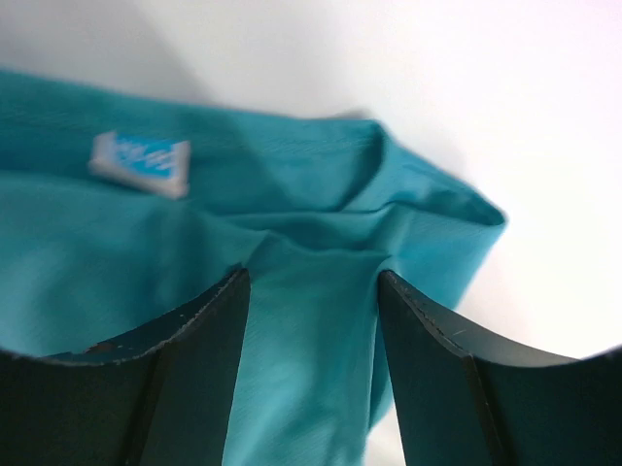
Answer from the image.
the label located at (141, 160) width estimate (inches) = 0.7
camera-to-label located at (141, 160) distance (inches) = 4.9
